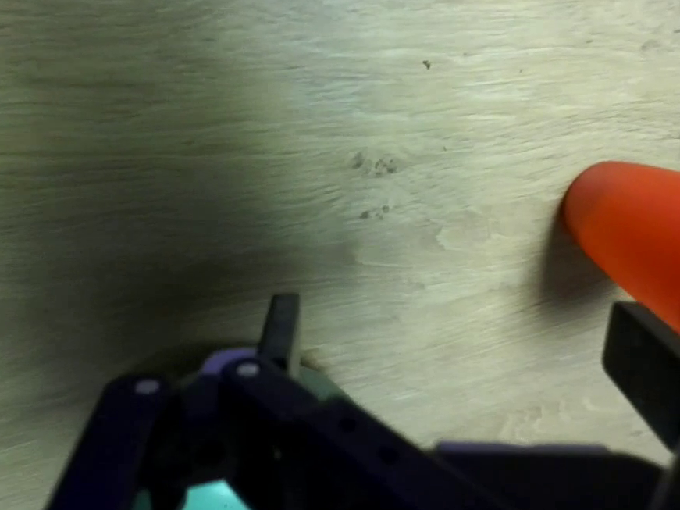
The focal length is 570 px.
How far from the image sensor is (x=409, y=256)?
0.324 meters

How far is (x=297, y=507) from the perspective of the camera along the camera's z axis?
0.323 ft

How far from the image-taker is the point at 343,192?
0.974 feet

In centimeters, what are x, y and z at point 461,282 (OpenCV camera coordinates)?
(7.2, 1.6, 34.1)

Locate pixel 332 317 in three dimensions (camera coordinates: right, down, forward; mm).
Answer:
(-5, 36, 327)

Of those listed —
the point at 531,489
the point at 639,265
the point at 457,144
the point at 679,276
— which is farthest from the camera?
the point at 457,144

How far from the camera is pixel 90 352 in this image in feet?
0.977

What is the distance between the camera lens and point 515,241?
1.111ft

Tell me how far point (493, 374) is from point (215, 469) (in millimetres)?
296

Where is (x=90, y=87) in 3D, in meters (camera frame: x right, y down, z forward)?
(-0.107, -0.072, 0.246)

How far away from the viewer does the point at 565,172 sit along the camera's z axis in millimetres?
327

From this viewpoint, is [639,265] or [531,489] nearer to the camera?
[531,489]

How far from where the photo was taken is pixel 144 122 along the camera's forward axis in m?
0.257

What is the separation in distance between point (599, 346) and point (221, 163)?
28.4 centimetres

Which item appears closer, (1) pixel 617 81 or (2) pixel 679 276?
(2) pixel 679 276

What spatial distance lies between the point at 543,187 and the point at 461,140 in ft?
0.203

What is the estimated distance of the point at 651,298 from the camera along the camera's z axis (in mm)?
272

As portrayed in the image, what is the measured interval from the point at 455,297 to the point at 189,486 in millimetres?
252

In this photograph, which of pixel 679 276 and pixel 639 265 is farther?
pixel 639 265

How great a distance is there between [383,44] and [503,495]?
229 mm

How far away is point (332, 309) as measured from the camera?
0.326m

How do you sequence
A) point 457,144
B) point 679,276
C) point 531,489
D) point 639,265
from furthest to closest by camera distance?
point 457,144
point 639,265
point 679,276
point 531,489

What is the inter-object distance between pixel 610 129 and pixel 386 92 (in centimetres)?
13.5
